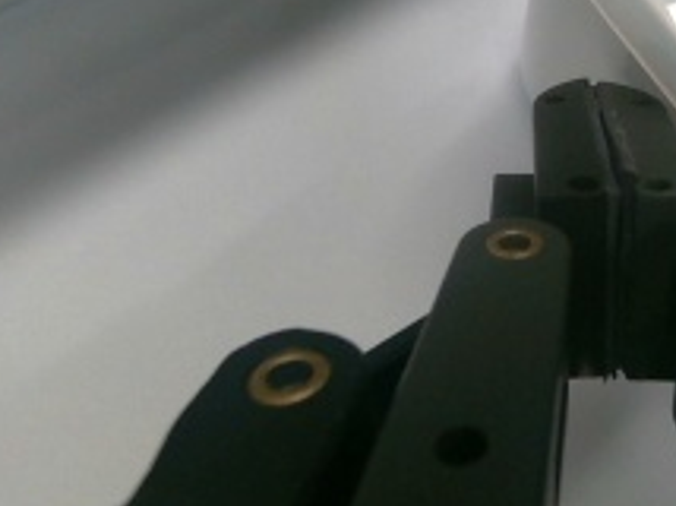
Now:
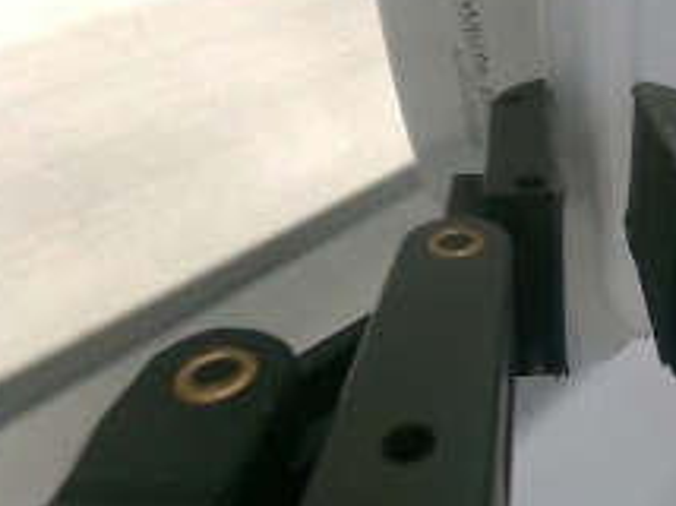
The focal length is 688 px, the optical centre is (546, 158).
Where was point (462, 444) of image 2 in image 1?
on the gripper
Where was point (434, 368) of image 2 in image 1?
on the gripper
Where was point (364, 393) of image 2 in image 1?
on the gripper
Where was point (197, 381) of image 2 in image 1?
on the gripper
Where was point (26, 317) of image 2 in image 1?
out of view
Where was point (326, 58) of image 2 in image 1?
out of view
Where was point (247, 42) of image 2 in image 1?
out of view
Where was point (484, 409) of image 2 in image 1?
on the gripper
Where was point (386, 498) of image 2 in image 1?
on the gripper
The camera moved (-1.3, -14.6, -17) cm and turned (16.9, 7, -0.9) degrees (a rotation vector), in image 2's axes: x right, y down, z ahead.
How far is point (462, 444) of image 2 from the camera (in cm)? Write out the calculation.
Same point in image 1: it moves with the camera, so can't triangulate
Depth ≈ 4.8 cm
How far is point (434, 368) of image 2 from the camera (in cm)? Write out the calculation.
Same point in image 1: it moves with the camera, so can't triangulate
Depth ≈ 5.5 cm
